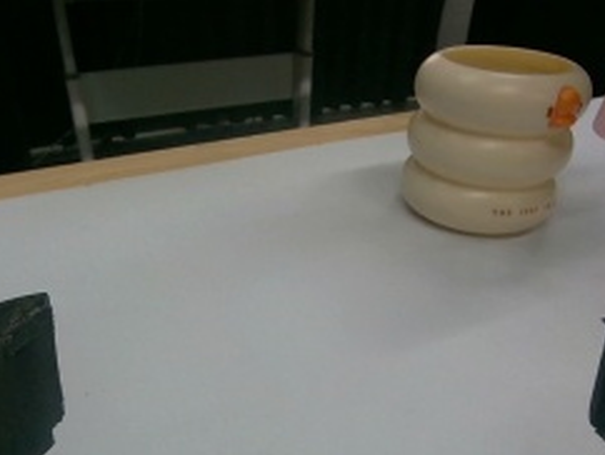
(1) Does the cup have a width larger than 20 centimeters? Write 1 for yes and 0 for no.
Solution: 0
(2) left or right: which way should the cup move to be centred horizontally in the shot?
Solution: left
